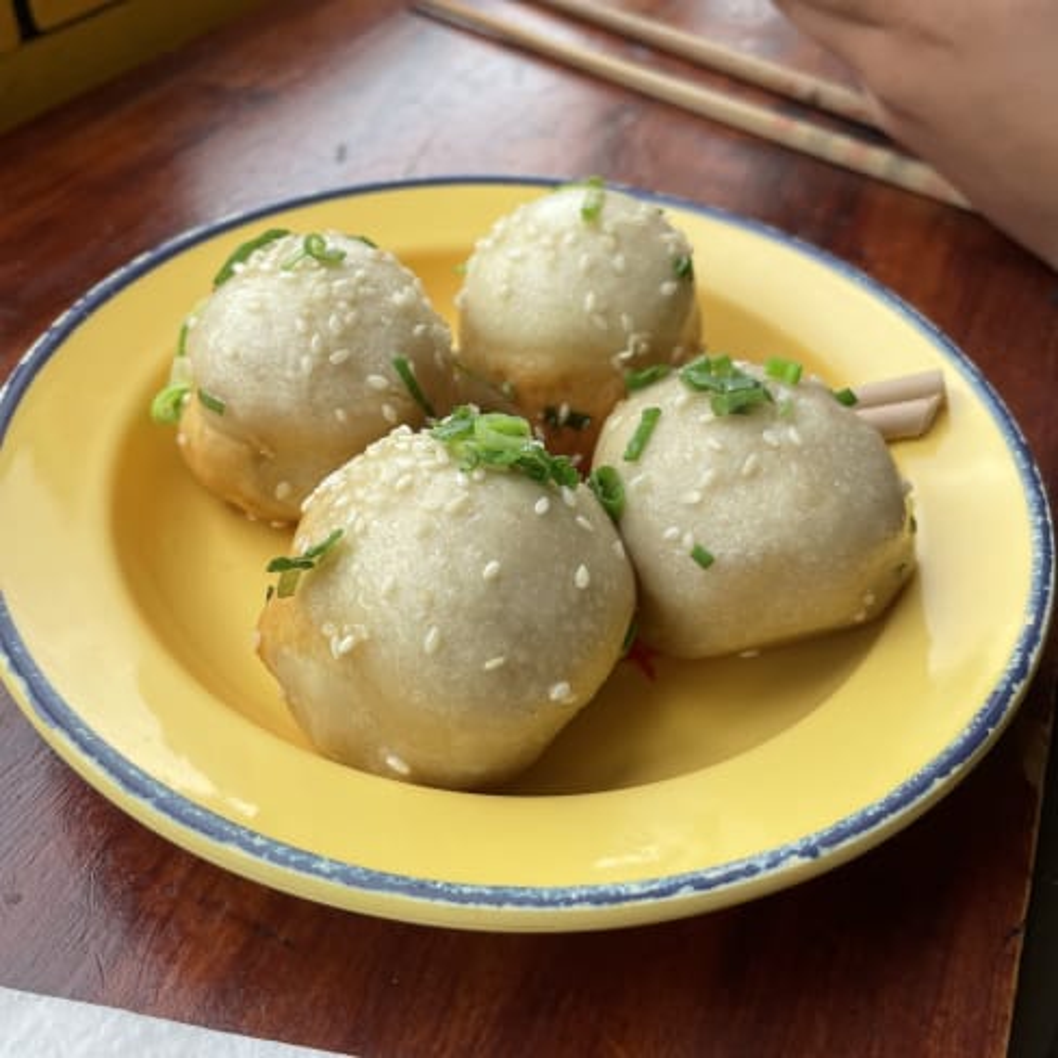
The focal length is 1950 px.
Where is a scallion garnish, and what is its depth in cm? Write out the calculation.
Location: (501, 445)
Edge pixels: (439, 423), (577, 475)
Span in the image = √((577 - 439)² + (475 - 423)²) = 147 px
Real span ≈ 2.4 cm
Distance from the camera = focal length · real span / span in the image = 1950 · 2.4 / 147 = 31.8 cm
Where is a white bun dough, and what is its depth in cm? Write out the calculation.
Location: (445, 614)
Edge pixels: (280, 684), (618, 545)
Span in the image = √((618 - 280)² + (684 - 545)²) = 365 px
Real span ≈ 5.8 cm
Distance from the camera = focal length · real span / span in the image = 1950 · 5.8 / 365 = 31.0 cm
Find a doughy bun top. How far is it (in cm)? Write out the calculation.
Location: (313, 358)
Edge pixels: (194, 465), (410, 272)
Span in the image = √((410 - 194)² + (465 - 272)²) = 290 px
Real span ≈ 5.2 cm
Distance from the camera = focal length · real span / span in the image = 1950 · 5.2 / 290 = 35.0 cm
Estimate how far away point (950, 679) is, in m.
0.320
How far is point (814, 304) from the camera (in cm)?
40.4
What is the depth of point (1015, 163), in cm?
43.6
